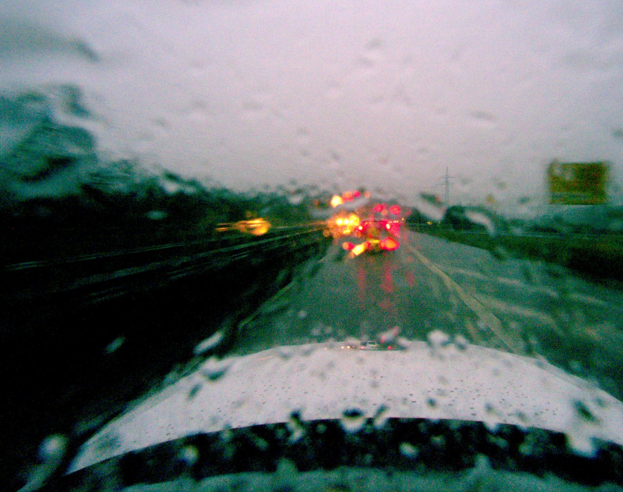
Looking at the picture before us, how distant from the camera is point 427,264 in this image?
9.99m

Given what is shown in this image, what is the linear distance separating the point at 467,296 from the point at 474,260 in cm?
1164

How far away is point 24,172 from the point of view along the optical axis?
96.5 ft

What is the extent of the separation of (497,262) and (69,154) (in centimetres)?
3345

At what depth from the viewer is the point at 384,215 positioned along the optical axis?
505 inches

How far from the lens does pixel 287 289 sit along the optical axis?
7.49 meters

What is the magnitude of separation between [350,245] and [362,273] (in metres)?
1.12

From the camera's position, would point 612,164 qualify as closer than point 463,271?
No

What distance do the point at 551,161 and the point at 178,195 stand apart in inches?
1166

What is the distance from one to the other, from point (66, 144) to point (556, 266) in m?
35.2

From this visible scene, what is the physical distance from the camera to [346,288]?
7.30m

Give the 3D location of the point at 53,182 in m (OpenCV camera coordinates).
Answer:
(-17.44, -4.50, 26.54)

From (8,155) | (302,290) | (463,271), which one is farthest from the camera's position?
(8,155)

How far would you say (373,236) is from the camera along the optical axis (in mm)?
12812

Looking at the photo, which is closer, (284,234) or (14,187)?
(284,234)

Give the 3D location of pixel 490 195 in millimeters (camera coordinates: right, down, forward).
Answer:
(9123, -2464, 15755)

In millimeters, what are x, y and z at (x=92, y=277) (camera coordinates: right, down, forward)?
(-2277, 304, 4126)

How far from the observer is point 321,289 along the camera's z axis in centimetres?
722

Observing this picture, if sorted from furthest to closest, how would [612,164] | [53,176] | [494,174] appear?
1. [53,176]
2. [494,174]
3. [612,164]

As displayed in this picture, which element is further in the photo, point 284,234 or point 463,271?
point 284,234

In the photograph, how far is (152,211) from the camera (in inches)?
1099

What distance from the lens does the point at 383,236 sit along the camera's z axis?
1269cm

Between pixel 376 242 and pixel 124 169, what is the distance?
20711 mm
